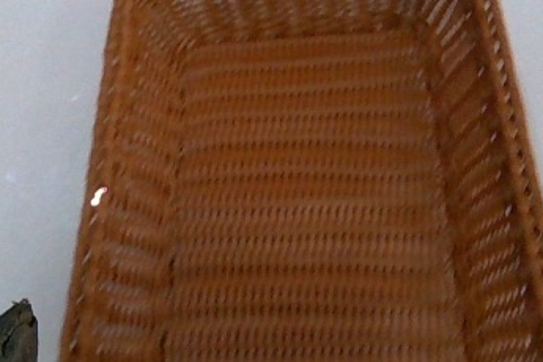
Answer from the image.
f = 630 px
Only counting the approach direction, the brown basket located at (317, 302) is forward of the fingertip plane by 0.207 m.
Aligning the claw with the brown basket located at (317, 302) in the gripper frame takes 0.033 m right and 0.173 m down.
